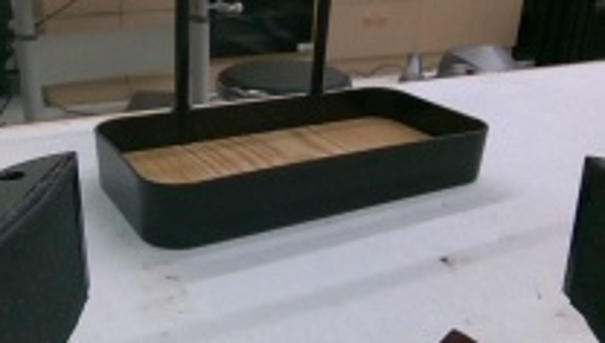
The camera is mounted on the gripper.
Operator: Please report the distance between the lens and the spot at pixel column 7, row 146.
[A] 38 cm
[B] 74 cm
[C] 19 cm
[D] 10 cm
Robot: A
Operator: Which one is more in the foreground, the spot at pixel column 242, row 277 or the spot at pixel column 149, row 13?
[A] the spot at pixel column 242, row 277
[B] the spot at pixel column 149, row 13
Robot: A
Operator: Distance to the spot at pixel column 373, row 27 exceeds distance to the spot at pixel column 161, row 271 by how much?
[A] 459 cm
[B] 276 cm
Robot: B
